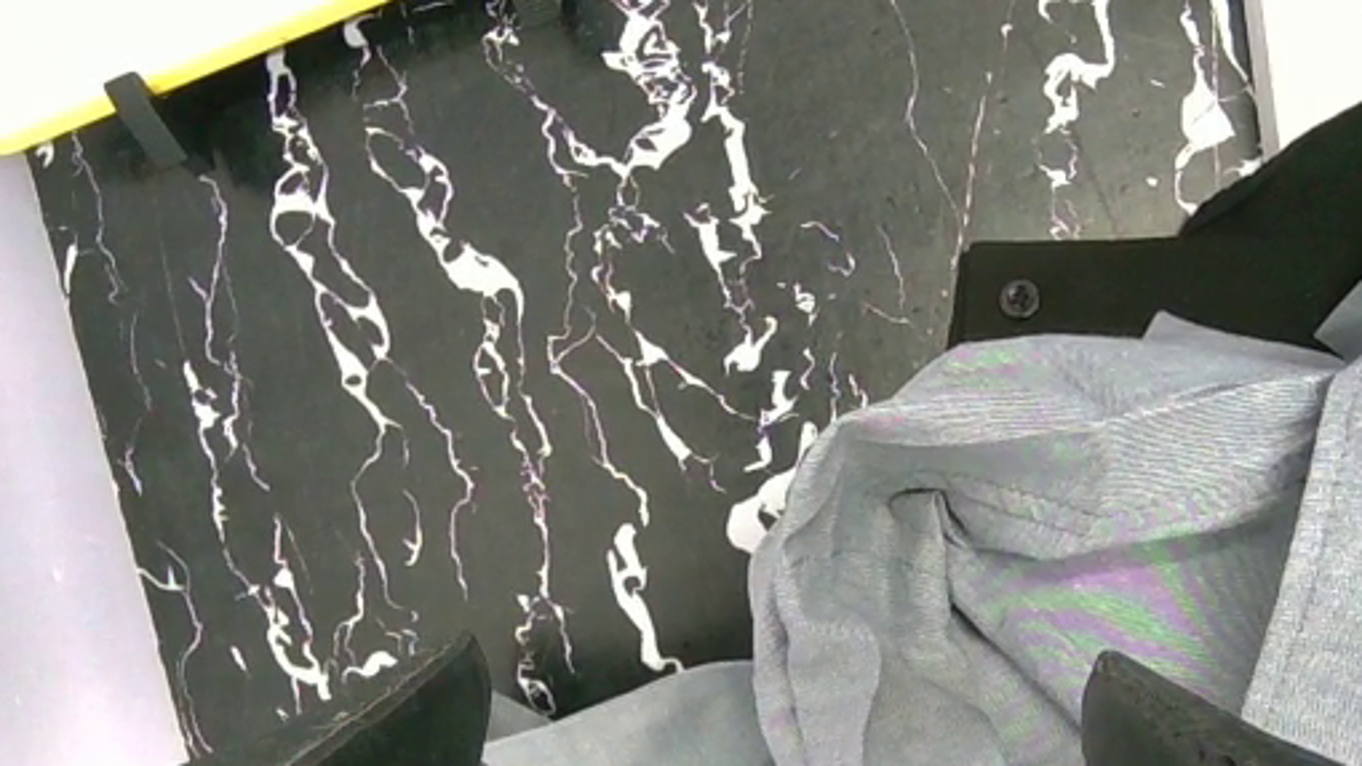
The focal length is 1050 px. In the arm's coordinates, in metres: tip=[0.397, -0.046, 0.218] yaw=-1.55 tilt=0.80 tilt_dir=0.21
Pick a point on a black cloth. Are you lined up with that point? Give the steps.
Black cloth: pixel (1275, 249)
Where the gripper would land if lowered straight down: (867, 575)
Offset right in the image ≈ 0.106 m
Offset up in the image ≈ 0.085 m
Image right, in the arm's axes = (cos(yaw), sin(yaw)) = (cos(-1.55), sin(-1.55)) = (0.021, -1.000)
Image up, in the arm's axes = (-sin(yaw), cos(yaw)) = (1.000, 0.021)
Move = offset right * image right + offset up * image up = 0.106 * (0.021, -1.000) + 0.085 * (1.000, 0.021) = (0.087, -0.104) m
New position = tip + move = (0.397, -0.046) + (0.087, -0.104) = (0.484, -0.150) m
Distance to move = sqrt(0.087^2 + (-0.104)^2) = 0.136 m
Lined up (within 0.02 m)? 0.136 >= 0.02, so no
